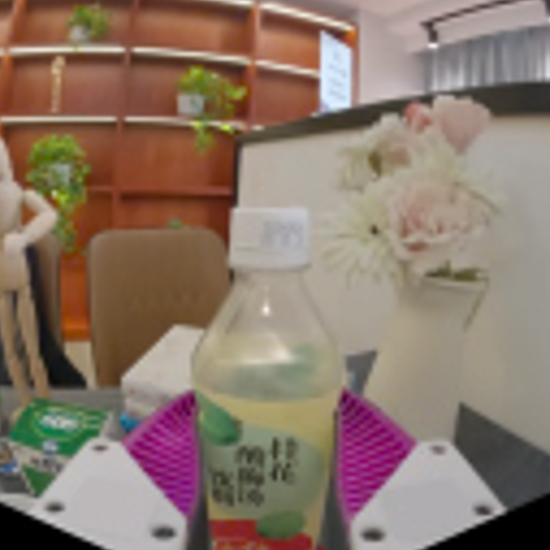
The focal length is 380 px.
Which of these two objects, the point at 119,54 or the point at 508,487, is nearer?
the point at 508,487

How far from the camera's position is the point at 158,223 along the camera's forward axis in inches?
92.41

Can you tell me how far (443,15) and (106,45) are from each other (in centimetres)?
226.7

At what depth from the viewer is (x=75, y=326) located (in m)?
2.28

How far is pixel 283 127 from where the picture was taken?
92.7cm

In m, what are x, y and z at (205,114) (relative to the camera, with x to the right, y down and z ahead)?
(-0.422, -0.968, 2.129)

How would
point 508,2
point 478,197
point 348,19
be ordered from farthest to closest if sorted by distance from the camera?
1. point 348,19
2. point 508,2
3. point 478,197

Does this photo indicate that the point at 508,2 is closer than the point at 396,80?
Yes

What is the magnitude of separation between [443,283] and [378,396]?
135 millimetres

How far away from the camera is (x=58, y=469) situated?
242 millimetres

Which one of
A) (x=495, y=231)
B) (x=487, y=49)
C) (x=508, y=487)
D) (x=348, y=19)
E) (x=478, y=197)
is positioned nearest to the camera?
(x=478, y=197)

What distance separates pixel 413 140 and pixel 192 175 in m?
2.18

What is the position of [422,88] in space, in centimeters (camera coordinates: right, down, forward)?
(121.2, -147.8, 263.3)

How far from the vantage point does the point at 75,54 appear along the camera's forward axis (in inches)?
69.34

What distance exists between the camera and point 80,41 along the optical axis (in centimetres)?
171.2

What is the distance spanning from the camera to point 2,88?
1.61 metres

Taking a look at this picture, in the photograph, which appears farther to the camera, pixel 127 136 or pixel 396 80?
pixel 396 80

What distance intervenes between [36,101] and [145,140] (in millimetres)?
788

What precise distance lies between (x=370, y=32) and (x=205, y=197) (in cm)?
177.0

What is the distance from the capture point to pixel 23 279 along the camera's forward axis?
30.7cm

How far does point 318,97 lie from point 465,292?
2592mm

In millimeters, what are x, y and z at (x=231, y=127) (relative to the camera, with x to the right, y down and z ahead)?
(-269, -911, 2218)

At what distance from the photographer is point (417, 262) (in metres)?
0.26
